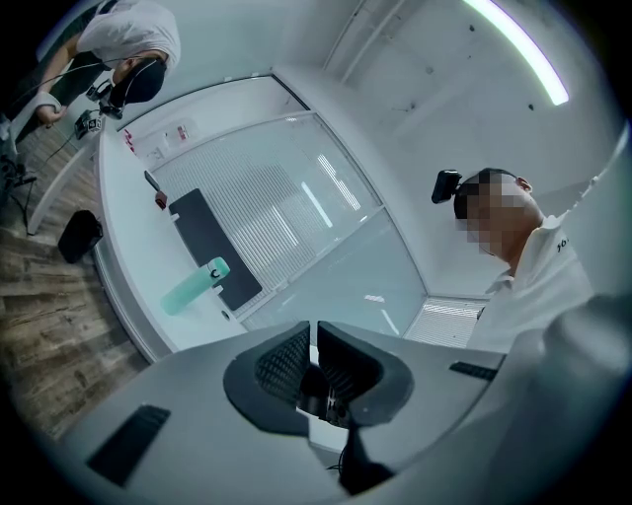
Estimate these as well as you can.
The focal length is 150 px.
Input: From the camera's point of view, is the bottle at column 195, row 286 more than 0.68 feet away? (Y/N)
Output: Y
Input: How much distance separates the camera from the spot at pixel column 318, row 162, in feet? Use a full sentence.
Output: The spot at pixel column 318, row 162 lies at roughly 4.1 feet from the camera.
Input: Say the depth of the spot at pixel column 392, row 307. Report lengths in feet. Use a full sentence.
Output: Judging by eye, the spot at pixel column 392, row 307 is 4.5 feet from the camera.
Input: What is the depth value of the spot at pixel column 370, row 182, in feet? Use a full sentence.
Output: From the lens, the spot at pixel column 370, row 182 is about 4.6 feet away.
